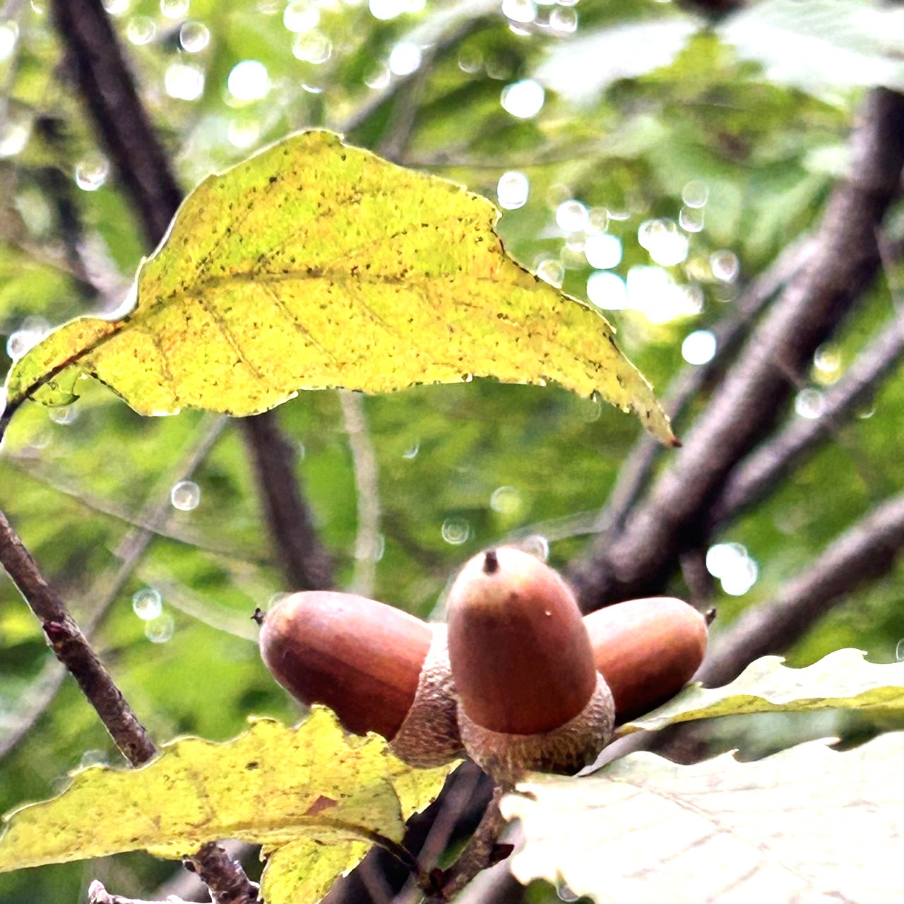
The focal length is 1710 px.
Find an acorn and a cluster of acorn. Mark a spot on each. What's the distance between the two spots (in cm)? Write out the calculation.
Acorn: at (525, 668), depth: about 17.0 cm
Cluster of acorn: at (486, 667), depth: about 17.0 cm
Difference across the image: about 0.4 cm
Depth difference = 17.0 - 17.0 = 0.0 cm
Straight-line distance = sqrt(difference across the image^2 + depth difference^2) = sqrt(0.4^2 + 0.0^2) = 0.4 cm
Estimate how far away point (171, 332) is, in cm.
18.2
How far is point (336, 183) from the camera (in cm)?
17.4
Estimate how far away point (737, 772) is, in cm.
16.4
